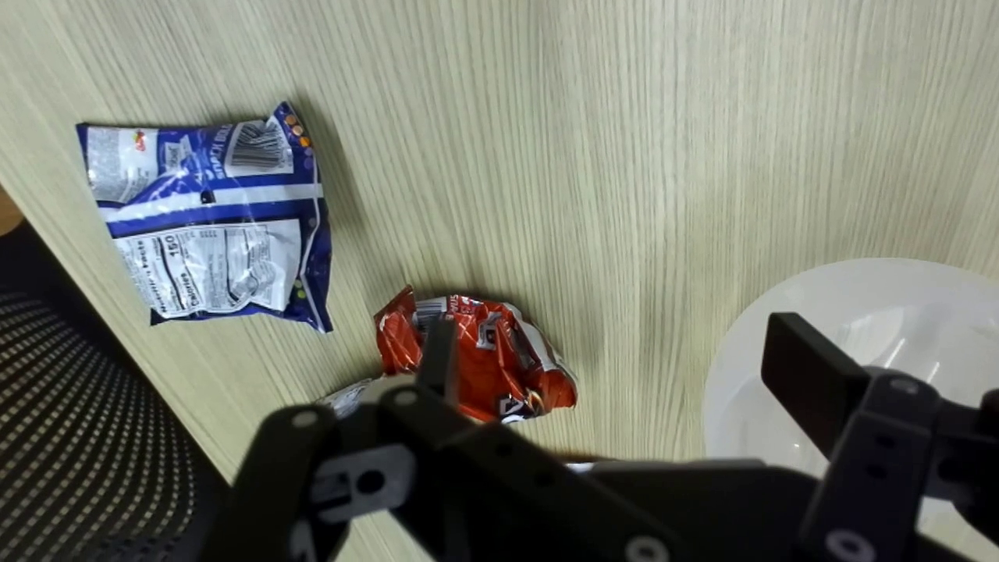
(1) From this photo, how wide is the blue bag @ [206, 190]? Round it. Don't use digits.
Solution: twelve centimetres
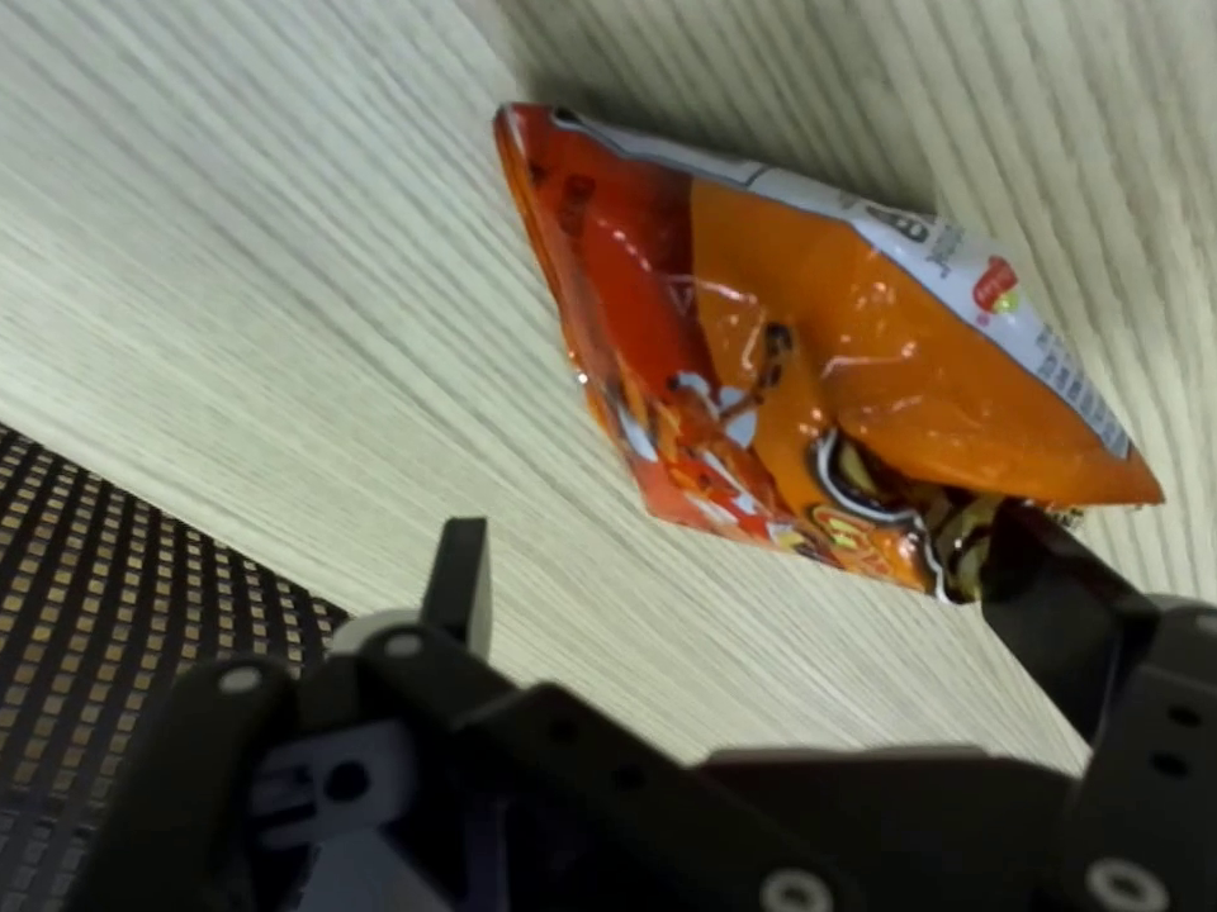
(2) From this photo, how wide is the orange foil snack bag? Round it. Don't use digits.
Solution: six centimetres
